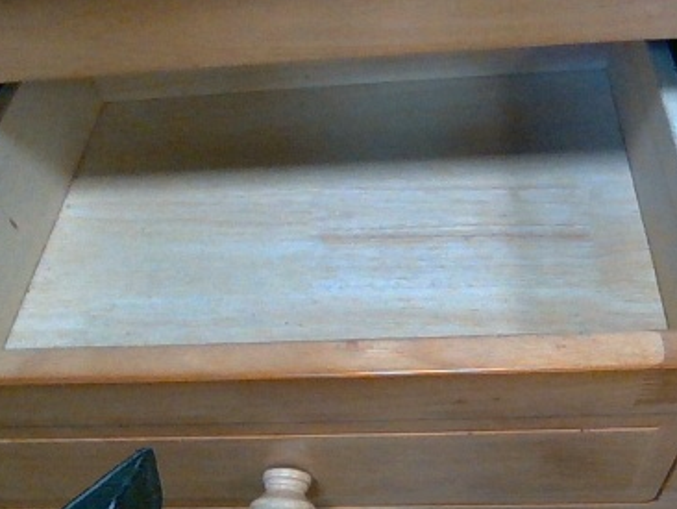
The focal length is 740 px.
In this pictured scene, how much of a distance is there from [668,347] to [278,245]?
235 millimetres

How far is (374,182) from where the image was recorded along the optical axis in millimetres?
419

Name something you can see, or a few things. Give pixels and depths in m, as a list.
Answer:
- drawer (354, 247): 0.392 m

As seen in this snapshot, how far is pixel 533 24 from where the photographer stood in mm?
296

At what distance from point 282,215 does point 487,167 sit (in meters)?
0.118

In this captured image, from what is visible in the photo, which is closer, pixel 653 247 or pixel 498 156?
pixel 653 247

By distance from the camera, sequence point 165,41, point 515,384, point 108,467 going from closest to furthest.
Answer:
point 515,384, point 108,467, point 165,41

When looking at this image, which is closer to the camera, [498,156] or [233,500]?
[233,500]

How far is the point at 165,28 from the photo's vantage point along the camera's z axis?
311 millimetres

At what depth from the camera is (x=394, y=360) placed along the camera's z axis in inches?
8.60

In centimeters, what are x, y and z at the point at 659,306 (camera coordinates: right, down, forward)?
(15.2, 2.4, 33.8)

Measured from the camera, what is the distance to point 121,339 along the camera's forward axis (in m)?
0.378

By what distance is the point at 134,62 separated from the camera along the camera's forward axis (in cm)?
32.7

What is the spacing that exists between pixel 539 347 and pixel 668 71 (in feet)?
0.636

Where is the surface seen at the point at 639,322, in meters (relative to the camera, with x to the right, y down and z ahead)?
(0.141, 0.032, 0.334)

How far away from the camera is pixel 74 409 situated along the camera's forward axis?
0.249 meters

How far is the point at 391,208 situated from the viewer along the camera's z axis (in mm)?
404

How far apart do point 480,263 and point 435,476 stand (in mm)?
135
